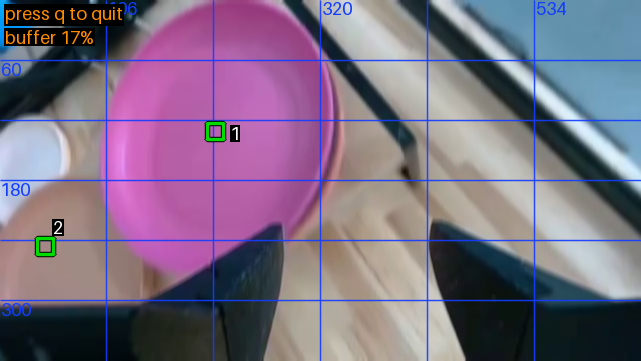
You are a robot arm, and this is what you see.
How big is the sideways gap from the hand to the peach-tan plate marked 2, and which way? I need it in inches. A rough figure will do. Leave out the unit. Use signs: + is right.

-11

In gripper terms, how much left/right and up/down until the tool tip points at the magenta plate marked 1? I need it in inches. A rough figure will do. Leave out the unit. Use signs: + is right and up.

[-4, +0]

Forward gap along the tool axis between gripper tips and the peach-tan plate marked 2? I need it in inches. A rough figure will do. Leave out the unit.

7

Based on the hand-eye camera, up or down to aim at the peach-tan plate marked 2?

down

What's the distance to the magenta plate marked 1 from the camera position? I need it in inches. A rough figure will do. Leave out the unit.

10

